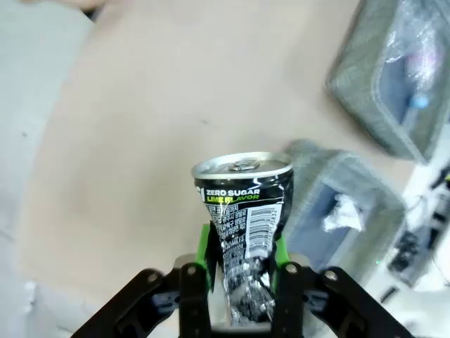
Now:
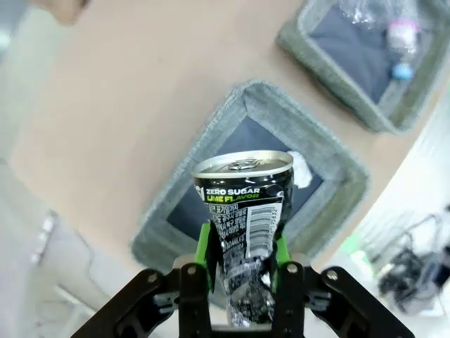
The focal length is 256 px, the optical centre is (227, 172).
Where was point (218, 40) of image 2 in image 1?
[269, 91]
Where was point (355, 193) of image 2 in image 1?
[393, 221]
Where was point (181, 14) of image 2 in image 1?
[223, 59]
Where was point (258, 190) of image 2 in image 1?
moved
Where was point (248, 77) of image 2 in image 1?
[302, 131]
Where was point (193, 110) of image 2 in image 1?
hidden
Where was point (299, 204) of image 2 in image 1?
[343, 235]
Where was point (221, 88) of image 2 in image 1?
[277, 146]
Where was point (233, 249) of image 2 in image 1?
moved
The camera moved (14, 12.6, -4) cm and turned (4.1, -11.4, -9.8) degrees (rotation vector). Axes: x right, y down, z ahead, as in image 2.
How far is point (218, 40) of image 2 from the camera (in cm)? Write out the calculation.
Same point in image 1: (269, 91)
Lens distortion: too large to triangulate
Depth by eye: about 33.6 cm
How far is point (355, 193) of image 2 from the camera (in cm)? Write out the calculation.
Same point in image 1: (393, 221)
Lens distortion: too large to triangulate
Depth by eye: about 33.0 cm
